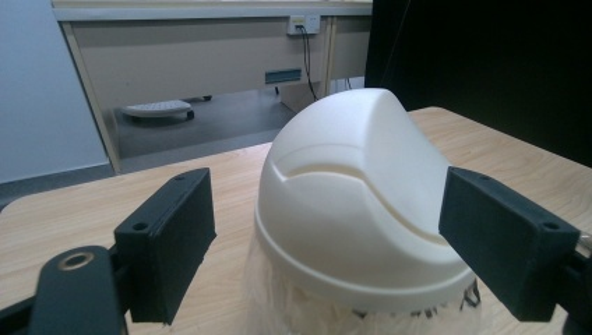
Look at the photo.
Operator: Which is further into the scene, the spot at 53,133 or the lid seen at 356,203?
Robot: spot at 53,133
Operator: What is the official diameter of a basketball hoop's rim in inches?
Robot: A regulation basketball rim is 18 inches in diameter.
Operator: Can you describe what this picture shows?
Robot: Two dark gripper fingers are positioned on either side of a container with a domed white top, with an office-like room behind it.
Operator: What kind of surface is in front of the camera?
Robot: It is a light wood-grain tabletop.
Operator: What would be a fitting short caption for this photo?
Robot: Gripper around a white-topped container
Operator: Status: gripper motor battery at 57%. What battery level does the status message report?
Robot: The battery level is reported as 57%.
